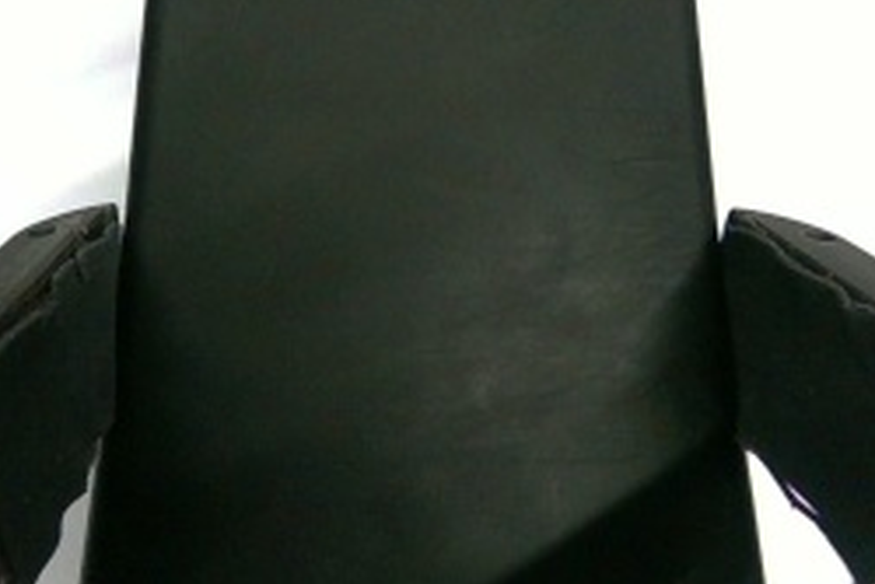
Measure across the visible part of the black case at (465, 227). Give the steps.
Physical span ≈ 6.8 cm
Edge pixels: (127, 227), (715, 227)
Span in the image = 715 - 127 = 588 px
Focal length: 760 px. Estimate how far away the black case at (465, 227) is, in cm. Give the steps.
Depth = focal length * physical span / span in the image = 760 * 6.8 / 588 = 8.8 cm
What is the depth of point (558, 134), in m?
0.09
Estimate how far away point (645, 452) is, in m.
0.08
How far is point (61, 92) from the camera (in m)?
0.21
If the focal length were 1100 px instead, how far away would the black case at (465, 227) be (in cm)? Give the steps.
Depth = focal length * physical span / span in the image = 1100 * 6.8 / 588 = 12.7 cm
